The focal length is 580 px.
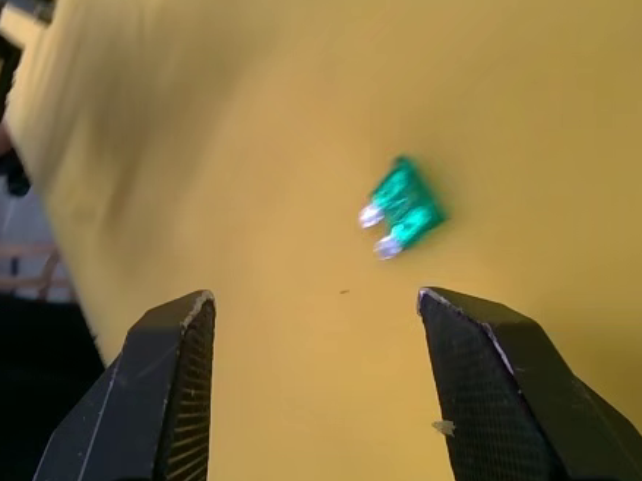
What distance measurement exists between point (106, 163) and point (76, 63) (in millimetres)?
92

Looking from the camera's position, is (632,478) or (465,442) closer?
(632,478)

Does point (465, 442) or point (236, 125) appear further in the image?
point (236, 125)

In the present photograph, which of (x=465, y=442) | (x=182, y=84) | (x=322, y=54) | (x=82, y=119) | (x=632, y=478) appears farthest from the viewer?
(x=82, y=119)

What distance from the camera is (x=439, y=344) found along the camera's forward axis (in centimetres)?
9.4

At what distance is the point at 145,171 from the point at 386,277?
14.2 centimetres

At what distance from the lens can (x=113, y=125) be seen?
274 millimetres

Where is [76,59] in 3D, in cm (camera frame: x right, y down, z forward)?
(-14.3, -10.7, 32.7)

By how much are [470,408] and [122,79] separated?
24.8cm

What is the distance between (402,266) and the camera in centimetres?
13.5

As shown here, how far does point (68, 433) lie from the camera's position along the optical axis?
6.2cm

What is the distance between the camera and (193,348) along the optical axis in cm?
7.7

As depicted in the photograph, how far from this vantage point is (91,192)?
28.5 centimetres

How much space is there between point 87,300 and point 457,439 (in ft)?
0.758

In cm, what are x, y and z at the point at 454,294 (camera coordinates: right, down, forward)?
(2.2, 0.9, 9.7)

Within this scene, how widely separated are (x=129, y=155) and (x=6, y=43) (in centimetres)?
6.6

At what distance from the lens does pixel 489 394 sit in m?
0.074

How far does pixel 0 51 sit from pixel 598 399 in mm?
238

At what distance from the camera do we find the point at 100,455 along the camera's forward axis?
58mm

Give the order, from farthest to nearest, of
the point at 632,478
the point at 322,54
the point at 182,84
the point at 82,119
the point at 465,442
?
the point at 82,119 → the point at 182,84 → the point at 322,54 → the point at 465,442 → the point at 632,478

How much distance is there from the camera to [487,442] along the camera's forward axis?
7.4 cm

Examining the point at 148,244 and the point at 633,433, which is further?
the point at 148,244

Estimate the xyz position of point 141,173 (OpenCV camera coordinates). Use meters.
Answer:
(-0.078, -0.029, 0.244)
